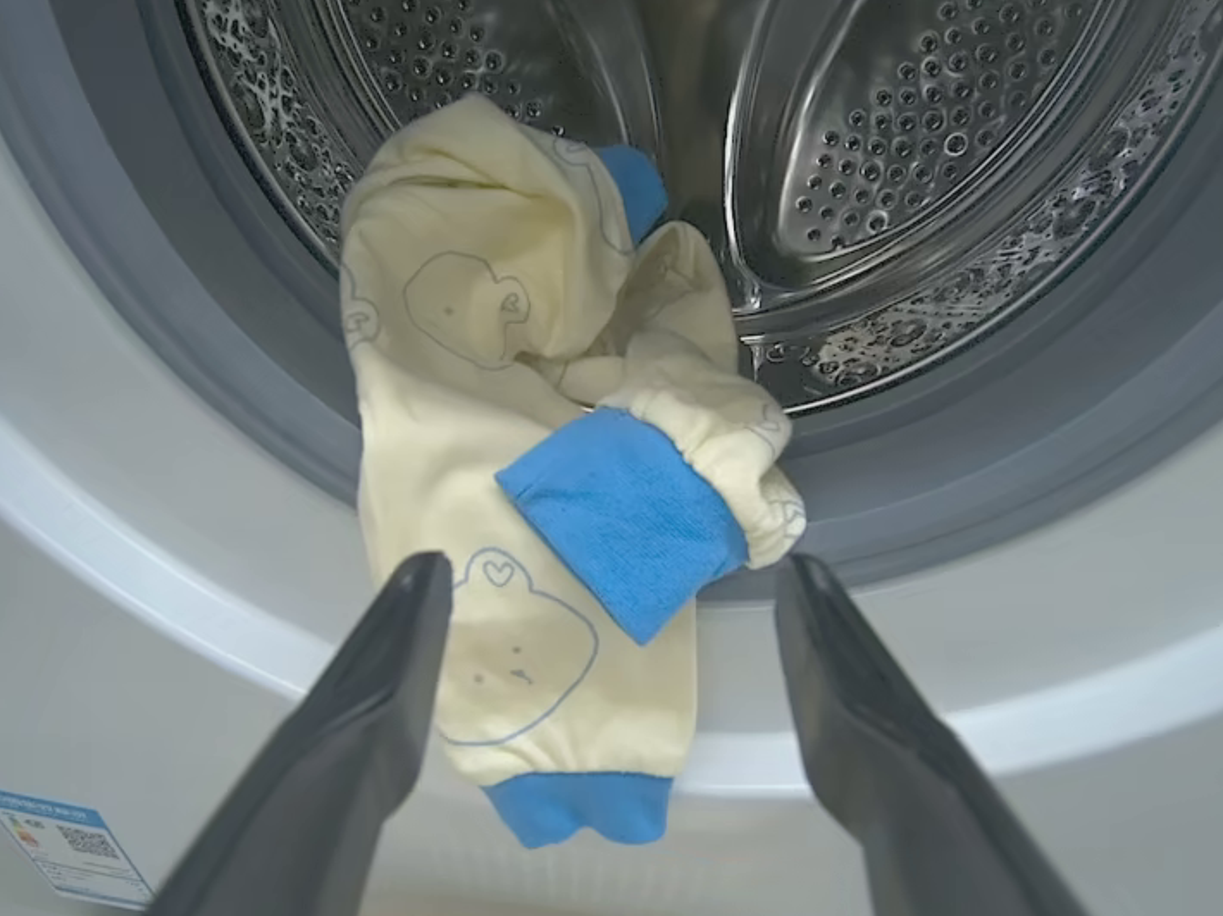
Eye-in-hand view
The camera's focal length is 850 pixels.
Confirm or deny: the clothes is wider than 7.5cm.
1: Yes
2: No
1: Yes
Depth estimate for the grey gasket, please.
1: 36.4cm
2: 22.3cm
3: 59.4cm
2: 22.3cm
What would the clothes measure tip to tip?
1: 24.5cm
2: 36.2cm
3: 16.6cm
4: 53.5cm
1: 24.5cm
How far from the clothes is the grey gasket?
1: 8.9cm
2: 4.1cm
1: 8.9cm
